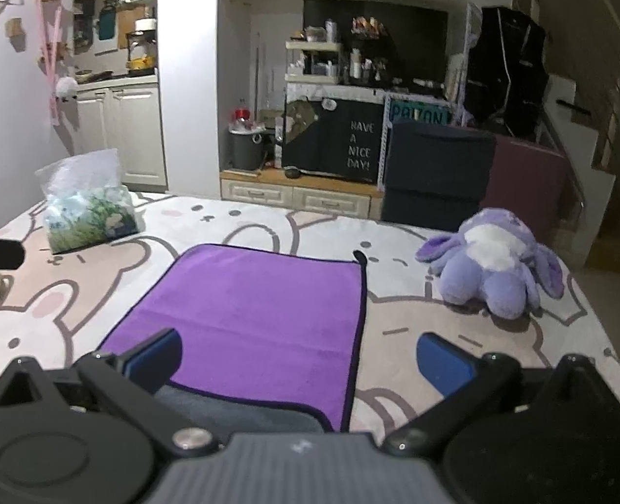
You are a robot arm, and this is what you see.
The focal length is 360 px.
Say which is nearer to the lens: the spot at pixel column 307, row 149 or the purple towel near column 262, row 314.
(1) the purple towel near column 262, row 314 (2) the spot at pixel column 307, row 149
(1)
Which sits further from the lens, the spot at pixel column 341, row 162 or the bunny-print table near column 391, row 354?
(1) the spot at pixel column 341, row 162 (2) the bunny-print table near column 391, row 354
(1)
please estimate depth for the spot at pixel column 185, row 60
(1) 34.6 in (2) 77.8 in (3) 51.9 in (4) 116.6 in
(2)
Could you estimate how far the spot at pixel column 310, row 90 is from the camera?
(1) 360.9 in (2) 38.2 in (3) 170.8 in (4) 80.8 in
(4)
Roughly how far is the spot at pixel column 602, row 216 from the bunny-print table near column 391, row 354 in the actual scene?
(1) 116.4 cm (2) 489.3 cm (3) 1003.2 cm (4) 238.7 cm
(4)
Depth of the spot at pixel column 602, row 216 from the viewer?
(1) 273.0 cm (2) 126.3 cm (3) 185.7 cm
(3)
